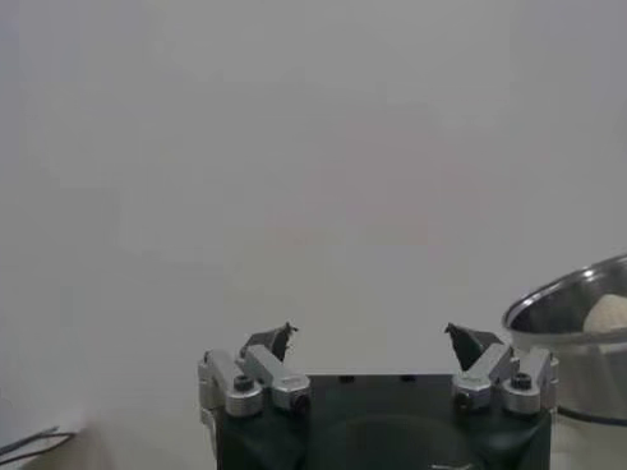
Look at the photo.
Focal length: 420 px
The camera's distance to the spot at pixel (470, 262) comes out to 69.8 cm.
The camera's distance to the spot at pixel (30, 46) comes out to 72.7 cm.
The camera's distance to the spot at pixel (115, 73) comes out to 71.9 cm.
The camera's distance to the spot at pixel (310, 225) comes out to 70.8 cm.
The camera's distance to the spot at pixel (487, 175) comes out to 69.4 cm.
The camera's distance to the spot at pixel (69, 411) comes out to 74.7 cm.
Measured in 3D, the distance from the spot at pixel (585, 439) to the spot at pixel (487, 175) is 46.3 cm.
From where the picture was taken, the spot at pixel (585, 439) is about 32.5 cm away.
